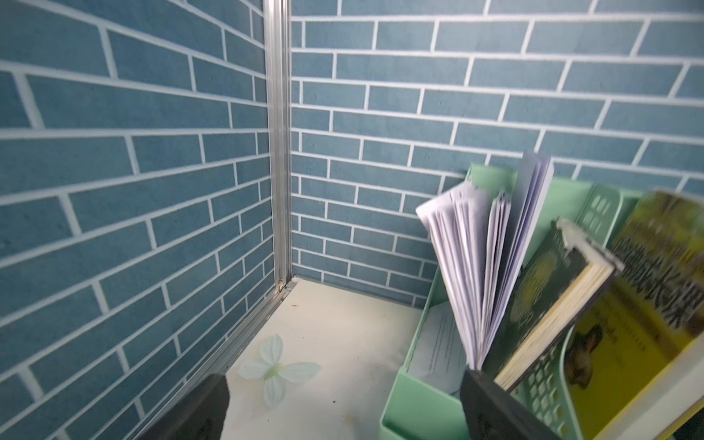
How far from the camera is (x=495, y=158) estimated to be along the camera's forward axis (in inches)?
15.67

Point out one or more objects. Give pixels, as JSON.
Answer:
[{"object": "mint-green file organizer", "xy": [426, 411]}]

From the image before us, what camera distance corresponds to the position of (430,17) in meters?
0.362

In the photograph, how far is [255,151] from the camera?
1.455 feet

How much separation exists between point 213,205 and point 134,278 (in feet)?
0.441

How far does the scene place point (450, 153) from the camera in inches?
16.43

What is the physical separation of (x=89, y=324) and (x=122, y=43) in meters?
0.255

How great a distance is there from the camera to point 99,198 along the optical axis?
23.5 centimetres

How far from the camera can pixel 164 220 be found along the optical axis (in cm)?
30.1

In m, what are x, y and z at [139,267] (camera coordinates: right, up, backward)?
(-0.234, -0.033, -0.282)

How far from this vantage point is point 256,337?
0.414 meters

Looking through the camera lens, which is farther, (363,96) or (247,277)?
(247,277)

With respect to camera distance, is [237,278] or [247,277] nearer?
[237,278]

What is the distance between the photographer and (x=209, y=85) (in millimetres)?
329

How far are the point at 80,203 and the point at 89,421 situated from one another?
0.219 meters

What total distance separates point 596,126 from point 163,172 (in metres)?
0.578

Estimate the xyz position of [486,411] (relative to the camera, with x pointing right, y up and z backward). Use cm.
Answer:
(4.3, -5.0, -7.5)

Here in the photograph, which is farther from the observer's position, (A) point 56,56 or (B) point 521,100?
(B) point 521,100
